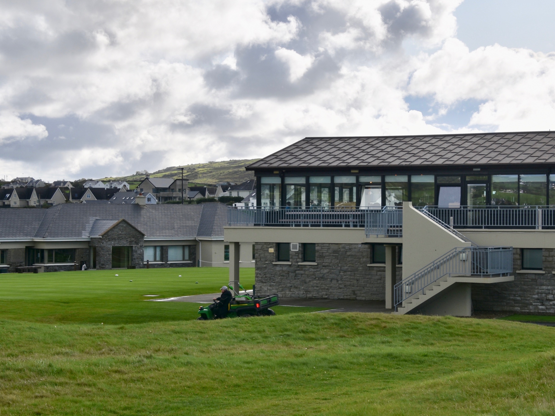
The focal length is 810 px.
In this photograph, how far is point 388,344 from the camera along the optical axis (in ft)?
65.4

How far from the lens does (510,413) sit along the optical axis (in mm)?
11299

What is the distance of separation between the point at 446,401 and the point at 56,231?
58.9 m

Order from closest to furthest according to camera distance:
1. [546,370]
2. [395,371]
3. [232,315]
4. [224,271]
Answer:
1. [546,370]
2. [395,371]
3. [232,315]
4. [224,271]

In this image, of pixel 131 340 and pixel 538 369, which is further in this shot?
pixel 131 340

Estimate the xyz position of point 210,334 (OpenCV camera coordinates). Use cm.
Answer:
(-166, 316, 2051)

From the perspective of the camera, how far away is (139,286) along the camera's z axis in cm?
4338

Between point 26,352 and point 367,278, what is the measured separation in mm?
19154

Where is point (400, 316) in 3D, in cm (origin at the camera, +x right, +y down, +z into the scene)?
(346, 305, 2272)

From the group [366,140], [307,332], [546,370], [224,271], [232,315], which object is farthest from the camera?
[224,271]

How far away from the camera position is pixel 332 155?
3603cm

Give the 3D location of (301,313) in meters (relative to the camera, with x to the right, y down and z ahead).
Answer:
(0.74, 3.28, 25.37)

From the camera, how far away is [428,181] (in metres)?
33.0

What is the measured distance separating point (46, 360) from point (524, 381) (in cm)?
910

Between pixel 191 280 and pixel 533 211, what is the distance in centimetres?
2362

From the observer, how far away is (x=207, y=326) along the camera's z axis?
21.5 meters

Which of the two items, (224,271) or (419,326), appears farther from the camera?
(224,271)

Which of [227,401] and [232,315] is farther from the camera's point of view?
[232,315]

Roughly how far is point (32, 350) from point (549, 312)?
62.0ft

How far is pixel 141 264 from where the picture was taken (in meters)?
68.8

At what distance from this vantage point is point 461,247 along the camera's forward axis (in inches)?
1110

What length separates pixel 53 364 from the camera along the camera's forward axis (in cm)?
1556

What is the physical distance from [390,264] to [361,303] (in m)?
2.63
